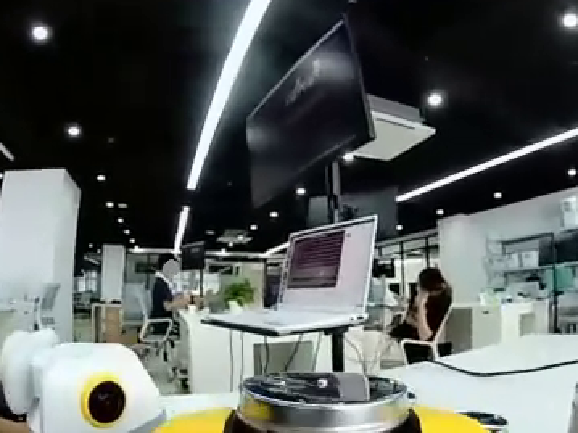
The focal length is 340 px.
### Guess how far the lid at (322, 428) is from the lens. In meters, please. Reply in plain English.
In this image, the depth of the lid at (322, 428) is roughly 0.07 m.

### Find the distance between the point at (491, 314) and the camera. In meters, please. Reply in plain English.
Along the camera's viewing axis, the point at (491, 314) is 2.83 m out.

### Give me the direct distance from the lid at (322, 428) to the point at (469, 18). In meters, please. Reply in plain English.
In the real scene, the lid at (322, 428) and the point at (469, 18) are separated by 3.01 m, point to point.

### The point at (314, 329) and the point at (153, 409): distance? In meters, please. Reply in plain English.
The estimated distance from the point at (153, 409) to the point at (314, 329) is 0.53 m.

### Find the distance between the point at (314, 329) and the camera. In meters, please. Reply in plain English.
The distance from the camera to the point at (314, 329) comes out to 0.65 m.

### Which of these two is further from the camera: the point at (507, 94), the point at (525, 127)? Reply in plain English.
Between the point at (507, 94) and the point at (525, 127), the one lying at greater depth is the point at (525, 127).

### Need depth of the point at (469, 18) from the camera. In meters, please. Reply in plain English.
The distance between the lens and the point at (469, 18) is 2.13 m.

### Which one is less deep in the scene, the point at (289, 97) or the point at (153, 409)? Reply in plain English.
When the point at (289, 97) and the point at (153, 409) are compared by distance to the camera, the closer is the point at (153, 409).

